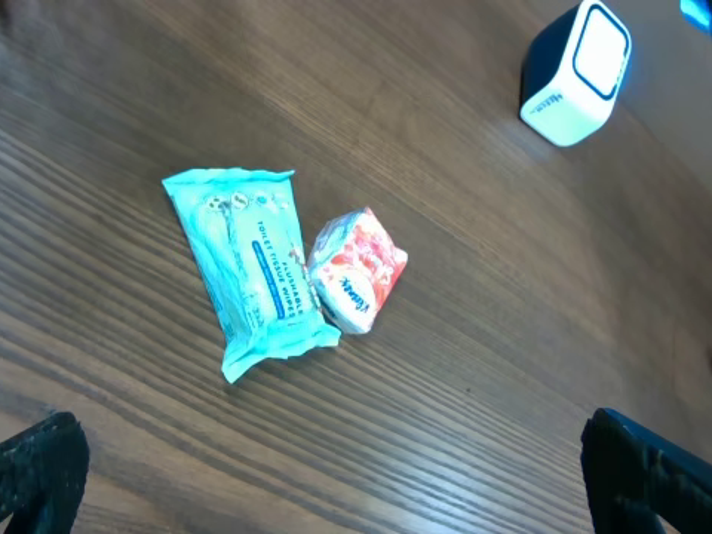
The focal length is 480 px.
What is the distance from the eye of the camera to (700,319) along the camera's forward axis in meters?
0.656

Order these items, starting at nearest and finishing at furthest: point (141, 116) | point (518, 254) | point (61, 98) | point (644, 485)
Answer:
point (644, 485) → point (61, 98) → point (141, 116) → point (518, 254)

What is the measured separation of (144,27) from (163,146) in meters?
0.085

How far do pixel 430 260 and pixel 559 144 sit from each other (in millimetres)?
266

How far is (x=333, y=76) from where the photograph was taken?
39.2 centimetres

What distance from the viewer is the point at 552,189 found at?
1.751ft

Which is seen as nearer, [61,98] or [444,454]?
[61,98]

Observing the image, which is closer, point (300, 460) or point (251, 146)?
point (300, 460)

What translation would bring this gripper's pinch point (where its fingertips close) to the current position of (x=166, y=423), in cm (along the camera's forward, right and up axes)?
(16.2, -9.8, -5.1)

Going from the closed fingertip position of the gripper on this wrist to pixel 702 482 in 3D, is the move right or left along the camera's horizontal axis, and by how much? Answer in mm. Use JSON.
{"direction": "right", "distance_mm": 53}

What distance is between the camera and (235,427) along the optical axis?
0.909 feet

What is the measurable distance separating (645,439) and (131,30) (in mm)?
346

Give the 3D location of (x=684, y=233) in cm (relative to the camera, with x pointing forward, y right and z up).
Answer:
(69.7, 46.6, 4.7)

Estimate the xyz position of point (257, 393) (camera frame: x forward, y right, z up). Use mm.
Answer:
(290, -60, -77)

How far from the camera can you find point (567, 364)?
469 mm

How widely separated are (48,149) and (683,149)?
828 mm

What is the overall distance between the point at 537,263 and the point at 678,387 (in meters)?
0.265

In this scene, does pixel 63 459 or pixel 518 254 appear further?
pixel 518 254

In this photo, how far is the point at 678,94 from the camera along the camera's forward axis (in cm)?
66.8

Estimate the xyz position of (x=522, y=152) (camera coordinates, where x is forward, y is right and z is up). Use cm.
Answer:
(51.9, 17.7, 12.2)

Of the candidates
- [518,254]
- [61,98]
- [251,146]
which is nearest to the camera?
[61,98]

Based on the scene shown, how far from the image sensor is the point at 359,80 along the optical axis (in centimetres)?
40.9

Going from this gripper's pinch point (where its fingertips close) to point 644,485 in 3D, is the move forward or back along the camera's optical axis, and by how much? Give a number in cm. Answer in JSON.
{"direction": "back", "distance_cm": 1.9}

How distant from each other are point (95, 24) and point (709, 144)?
808mm

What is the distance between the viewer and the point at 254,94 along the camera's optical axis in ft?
1.131

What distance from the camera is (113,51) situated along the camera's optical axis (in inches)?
11.56

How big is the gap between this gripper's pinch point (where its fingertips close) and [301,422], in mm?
218
